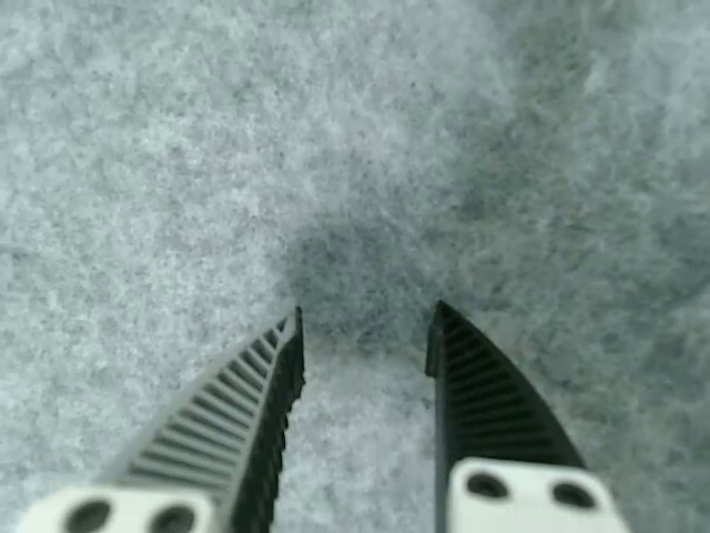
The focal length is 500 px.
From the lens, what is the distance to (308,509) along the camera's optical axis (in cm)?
13.2

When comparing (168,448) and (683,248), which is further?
(683,248)

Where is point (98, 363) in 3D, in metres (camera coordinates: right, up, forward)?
(-0.067, -0.025, 0.133)

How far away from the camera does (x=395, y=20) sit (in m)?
0.109

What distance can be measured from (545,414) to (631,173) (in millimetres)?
59

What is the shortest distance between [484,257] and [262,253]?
2.09 inches

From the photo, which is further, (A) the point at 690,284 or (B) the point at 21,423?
(B) the point at 21,423

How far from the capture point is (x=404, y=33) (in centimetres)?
11.0

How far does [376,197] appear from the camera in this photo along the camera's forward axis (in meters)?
0.117

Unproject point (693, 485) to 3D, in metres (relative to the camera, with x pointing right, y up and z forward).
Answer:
(0.083, -0.053, 0.121)

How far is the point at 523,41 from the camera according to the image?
0.354ft

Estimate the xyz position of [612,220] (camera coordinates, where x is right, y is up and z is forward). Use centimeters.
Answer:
(5.8, 1.1, 11.2)

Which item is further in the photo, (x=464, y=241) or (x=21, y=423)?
(x=21, y=423)

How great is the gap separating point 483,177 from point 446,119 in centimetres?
1.5

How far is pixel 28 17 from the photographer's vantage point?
0.390 ft

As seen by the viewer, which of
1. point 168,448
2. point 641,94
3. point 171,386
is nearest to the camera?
point 168,448

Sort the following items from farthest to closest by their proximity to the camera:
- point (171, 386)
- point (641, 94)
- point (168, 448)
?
point (171, 386), point (641, 94), point (168, 448)

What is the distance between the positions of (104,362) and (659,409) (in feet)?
0.456

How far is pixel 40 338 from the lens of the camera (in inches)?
5.24

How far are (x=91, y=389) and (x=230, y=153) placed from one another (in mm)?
74

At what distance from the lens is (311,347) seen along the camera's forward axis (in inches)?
4.94

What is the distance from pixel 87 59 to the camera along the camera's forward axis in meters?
0.118

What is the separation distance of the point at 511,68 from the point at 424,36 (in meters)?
0.020
